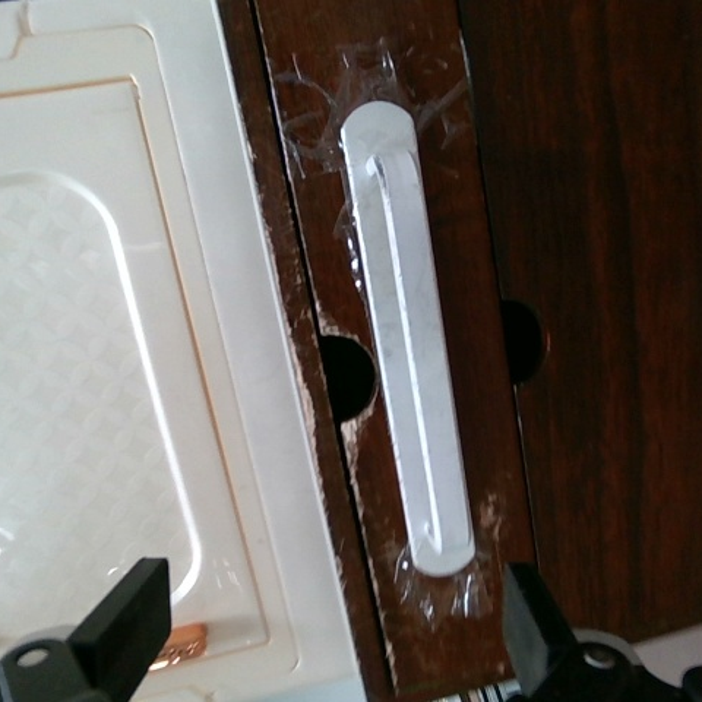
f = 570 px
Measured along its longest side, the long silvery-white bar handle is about 21.6 cm.
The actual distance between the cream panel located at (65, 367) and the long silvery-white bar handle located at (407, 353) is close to 15.1 cm.
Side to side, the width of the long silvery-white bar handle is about 3.0 cm.
